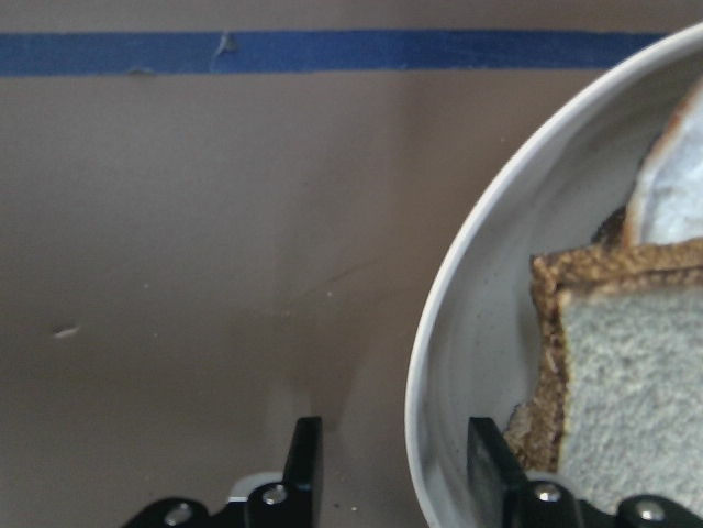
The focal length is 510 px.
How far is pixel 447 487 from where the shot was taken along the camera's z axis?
170 millimetres

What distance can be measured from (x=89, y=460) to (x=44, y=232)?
7.4cm

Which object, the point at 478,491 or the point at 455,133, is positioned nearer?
the point at 478,491

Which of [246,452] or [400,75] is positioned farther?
[246,452]

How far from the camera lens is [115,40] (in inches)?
4.99

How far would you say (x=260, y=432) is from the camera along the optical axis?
167 mm

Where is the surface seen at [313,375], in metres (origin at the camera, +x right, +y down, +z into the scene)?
(-0.013, 0.035, 0.163)

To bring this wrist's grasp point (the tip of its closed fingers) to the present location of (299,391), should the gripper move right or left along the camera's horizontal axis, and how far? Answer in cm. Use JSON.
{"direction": "left", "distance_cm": 3.0}

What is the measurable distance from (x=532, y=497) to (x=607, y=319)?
0.148 feet

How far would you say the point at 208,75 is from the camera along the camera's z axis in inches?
5.21

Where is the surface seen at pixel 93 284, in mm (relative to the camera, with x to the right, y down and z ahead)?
(-74, 5, 144)

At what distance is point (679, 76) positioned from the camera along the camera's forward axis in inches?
5.15

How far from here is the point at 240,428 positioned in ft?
0.541

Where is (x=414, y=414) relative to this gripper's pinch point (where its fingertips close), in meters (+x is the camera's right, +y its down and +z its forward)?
(0.006, -0.012, -0.002)

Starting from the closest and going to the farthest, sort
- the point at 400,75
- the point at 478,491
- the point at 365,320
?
1. the point at 478,491
2. the point at 400,75
3. the point at 365,320

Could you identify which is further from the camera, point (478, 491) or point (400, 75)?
point (400, 75)

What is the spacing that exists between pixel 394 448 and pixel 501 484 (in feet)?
0.218

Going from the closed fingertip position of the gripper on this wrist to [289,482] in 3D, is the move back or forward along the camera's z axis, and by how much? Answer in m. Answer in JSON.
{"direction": "back", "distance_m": 0.043}

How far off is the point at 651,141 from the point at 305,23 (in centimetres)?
10.0

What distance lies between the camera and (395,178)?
147mm

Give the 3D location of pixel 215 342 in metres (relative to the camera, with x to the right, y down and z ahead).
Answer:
(-0.042, 0.023, 0.155)

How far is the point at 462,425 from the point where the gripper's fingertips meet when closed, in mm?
24

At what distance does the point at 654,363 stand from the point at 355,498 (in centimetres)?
10.8

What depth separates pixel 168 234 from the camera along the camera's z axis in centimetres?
14.3

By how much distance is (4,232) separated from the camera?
13.7 cm

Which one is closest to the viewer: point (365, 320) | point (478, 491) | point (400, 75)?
point (478, 491)

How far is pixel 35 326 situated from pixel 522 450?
150 mm
